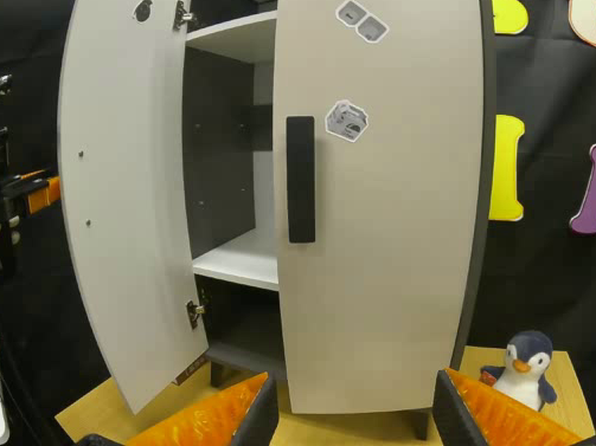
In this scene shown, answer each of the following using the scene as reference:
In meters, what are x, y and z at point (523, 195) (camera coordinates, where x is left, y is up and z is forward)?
(-0.564, 0.093, 0.779)

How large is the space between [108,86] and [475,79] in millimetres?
485

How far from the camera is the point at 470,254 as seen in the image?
0.41 metres

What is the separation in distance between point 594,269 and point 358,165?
33.73 inches

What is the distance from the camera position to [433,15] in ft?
1.09

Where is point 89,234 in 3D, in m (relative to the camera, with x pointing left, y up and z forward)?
(0.297, -0.010, 0.438)

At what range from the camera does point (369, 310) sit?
0.46 meters

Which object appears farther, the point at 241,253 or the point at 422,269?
the point at 241,253

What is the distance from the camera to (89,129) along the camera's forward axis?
41.0 centimetres

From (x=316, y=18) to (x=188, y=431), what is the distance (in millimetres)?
453

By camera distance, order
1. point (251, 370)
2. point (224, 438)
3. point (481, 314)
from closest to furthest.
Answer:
point (224, 438) → point (251, 370) → point (481, 314)

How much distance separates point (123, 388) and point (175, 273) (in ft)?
0.84

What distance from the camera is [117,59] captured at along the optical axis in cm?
41.6

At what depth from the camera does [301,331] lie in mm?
485

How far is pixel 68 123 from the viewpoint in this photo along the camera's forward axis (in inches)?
14.67

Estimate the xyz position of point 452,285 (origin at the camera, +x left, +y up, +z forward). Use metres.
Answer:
(-0.195, -0.089, 0.421)

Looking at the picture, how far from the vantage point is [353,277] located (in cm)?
44.5

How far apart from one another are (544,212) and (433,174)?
2.006 feet

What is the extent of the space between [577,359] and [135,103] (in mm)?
1388

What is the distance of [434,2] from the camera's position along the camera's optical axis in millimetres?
325

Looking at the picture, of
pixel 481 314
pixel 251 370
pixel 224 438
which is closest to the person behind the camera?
pixel 224 438

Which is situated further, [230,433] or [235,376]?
[235,376]

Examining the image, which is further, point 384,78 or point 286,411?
point 286,411
